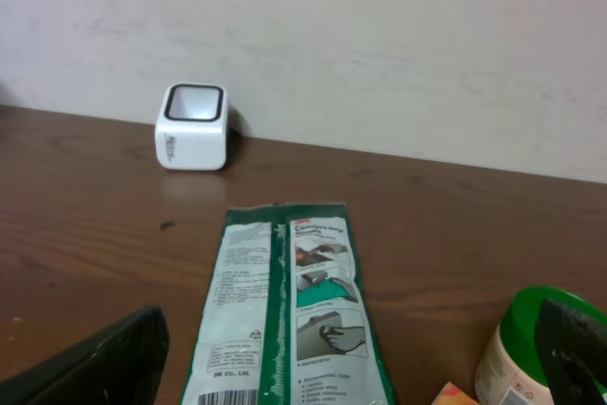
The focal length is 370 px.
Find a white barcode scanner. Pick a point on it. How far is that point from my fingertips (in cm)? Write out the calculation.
Where the fingertips would meet: at (344, 334), depth ≈ 9.5 cm
White barcode scanner: at (189, 133), depth ≈ 47.3 cm
Ahead = object depth - fingertip depth = 47.3 - 9.5 = 37.8 cm
Right of the fingertips ≈ -20.2 cm
Down from the fingertips ≈ -12.2 cm
Distance = √(ahead² + right² + down²) = √(37.8² + (-20.2)² + (-12.2)²) = 44.6 cm
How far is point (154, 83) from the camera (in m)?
0.587
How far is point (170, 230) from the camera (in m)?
0.386
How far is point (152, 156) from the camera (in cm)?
52.0
